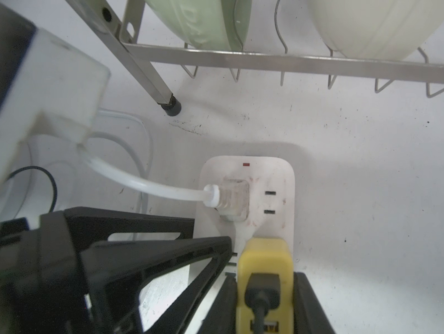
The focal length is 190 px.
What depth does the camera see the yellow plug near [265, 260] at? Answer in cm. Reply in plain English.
In camera coordinates, the yellow plug near [265, 260] has a depth of 7.7 centimeters.

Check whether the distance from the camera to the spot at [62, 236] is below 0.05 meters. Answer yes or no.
No

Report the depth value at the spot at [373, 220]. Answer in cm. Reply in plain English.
The spot at [373, 220] is at a depth of 14.8 centimeters.

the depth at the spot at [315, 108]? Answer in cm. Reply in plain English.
The estimated depth of the spot at [315, 108] from the camera is 17.5 centimeters.

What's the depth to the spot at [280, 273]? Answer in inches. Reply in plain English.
The range from the camera to the spot at [280, 273] is 3.0 inches.

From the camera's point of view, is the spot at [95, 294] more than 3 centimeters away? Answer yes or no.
Yes

